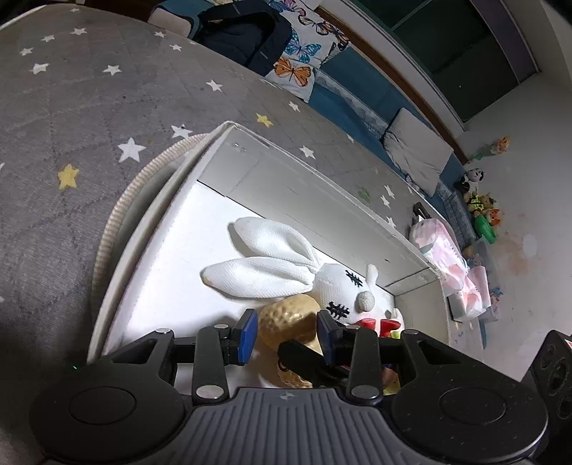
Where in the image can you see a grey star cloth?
(71,107)

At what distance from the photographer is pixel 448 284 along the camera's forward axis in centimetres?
36.9

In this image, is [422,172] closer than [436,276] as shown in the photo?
No

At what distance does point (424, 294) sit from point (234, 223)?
222 mm

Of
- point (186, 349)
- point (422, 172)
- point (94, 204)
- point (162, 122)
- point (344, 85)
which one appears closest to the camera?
point (186, 349)

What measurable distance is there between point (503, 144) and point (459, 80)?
74.0 centimetres

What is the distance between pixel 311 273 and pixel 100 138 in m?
0.200

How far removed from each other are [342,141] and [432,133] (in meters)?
1.551

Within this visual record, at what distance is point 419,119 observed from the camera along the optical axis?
1614 mm

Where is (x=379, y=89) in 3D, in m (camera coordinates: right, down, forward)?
(0.596, -1.047, 1.437)

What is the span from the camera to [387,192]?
1.457ft

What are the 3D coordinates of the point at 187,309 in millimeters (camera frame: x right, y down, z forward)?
(-63, 38, 152)

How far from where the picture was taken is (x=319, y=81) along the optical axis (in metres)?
1.379

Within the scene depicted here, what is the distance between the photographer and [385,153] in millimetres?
1584

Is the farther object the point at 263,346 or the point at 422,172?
the point at 422,172

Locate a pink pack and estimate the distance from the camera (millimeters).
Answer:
[450,260], 369 millimeters

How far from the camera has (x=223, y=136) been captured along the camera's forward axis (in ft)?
0.499

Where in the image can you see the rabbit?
(283, 265)

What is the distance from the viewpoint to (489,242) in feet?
5.346

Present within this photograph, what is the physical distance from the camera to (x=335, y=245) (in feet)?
0.793
